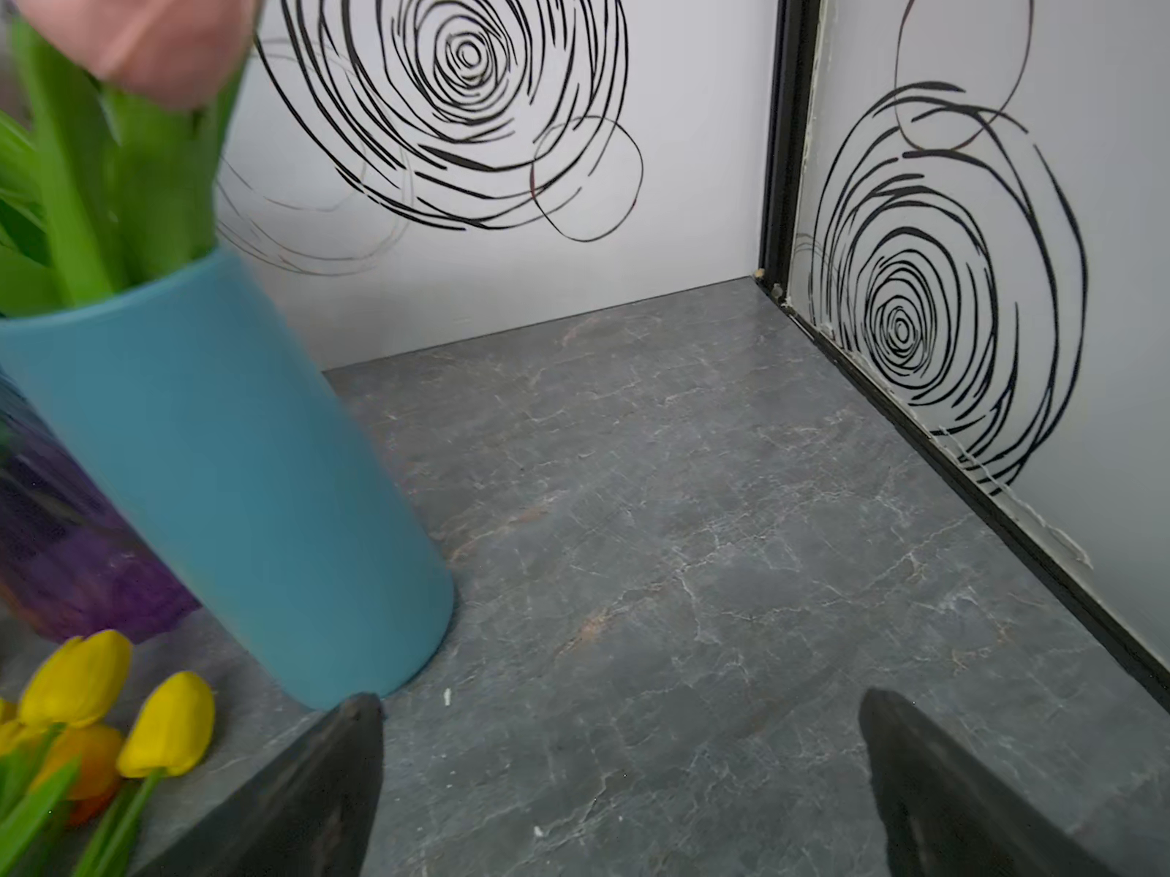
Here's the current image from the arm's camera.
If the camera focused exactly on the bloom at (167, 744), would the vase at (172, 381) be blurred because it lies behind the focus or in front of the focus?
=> in front of the focus
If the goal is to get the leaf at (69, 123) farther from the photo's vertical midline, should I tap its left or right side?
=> right
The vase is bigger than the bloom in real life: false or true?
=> true
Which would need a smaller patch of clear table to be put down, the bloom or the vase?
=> the bloom
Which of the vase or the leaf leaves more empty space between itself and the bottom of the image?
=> the leaf
